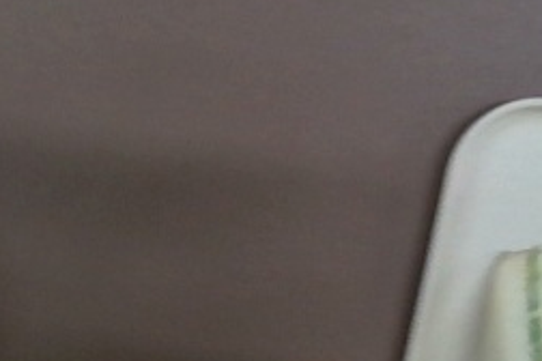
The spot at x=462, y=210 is 0.000 m above the work surface.
